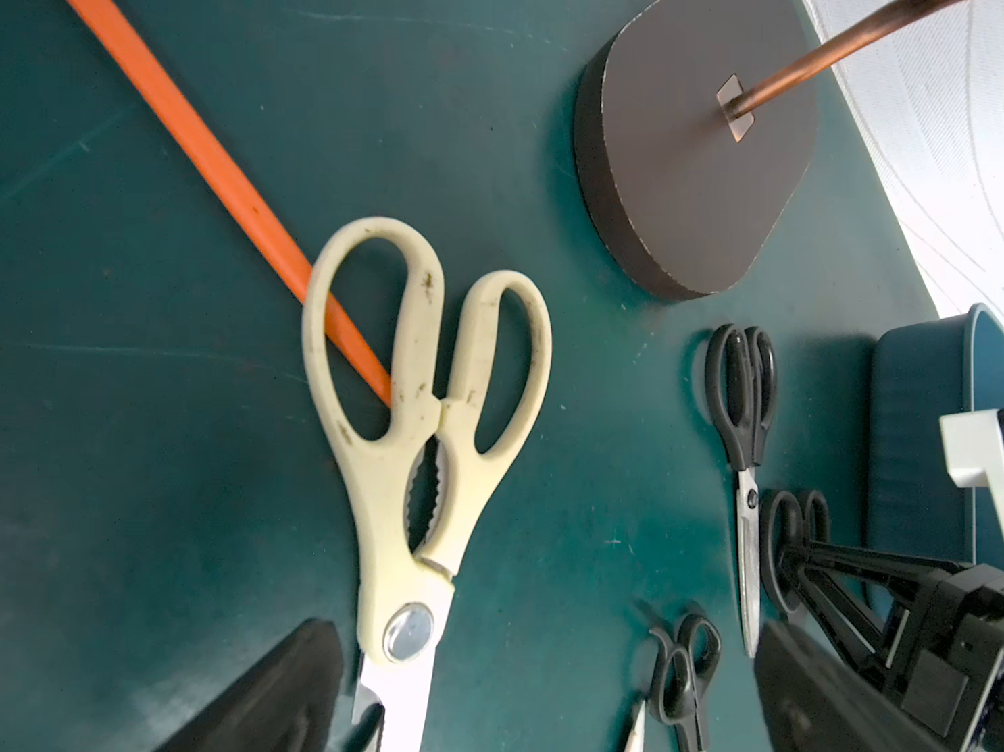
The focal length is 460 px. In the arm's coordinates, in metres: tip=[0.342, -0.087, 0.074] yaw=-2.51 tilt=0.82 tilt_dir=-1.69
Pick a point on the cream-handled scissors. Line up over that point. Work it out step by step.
Cream-handled scissors: at (405, 580)
Going straight down, the gripper lands at: (447, 586)
Error right in the picture ≈ -0.013 m
Error up in the picture ≈ 0.004 m
Picture right, in the arm's axes = (cos(yaw), sin(yaw)) = (cos(-2.51), sin(-2.51)) = (-0.807, -0.590)
Picture up, in the arm's axes = (-sin(yaw), cos(yaw)) = (0.590, -0.807)
Move = error right × picture right + error up × picture up = -0.013 × (-0.807, -0.590) + 0.004 × (0.590, -0.807) = (0.013, 0.004) m
New position = tip + move = (0.342, -0.087) + (0.013, 0.004) = (0.355, -0.083) m
Distance to move = √(0.013² + 0.004²) = 0.014 m
Lined up before moving (within 0.02 m)? 0.014 < 0.02, so yes
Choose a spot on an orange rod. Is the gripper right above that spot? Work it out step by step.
Orange rod: at (253, 204)
Going straight down, the gripper lands at: (447, 586)
Error right in the picture ≈ -0.054 m
Error up in the picture ≈ 0.099 m
Picture right, in the arm's axes = (cos(yaw), sin(yaw)) = (cos(-2.51), sin(-2.51)) = (-0.807, -0.590)
Picture up, in the arm's axes = (-sin(yaw), cos(yaw)) = (0.590, -0.807)
Move = error right × picture right + error up × picture up = -0.054 × (-0.807, -0.590) + 0.099 × (0.590, -0.807) = (0.102, -0.048) m
New position = tip + move = (0.342, -0.087) + (0.102, -0.048) = (0.444, -0.135) m
Distance to move = √(0.102² + (-0.048)²) = 0.113 m
Lined up (within 0.02 m)? 0.113 ≥ 0.02, so no
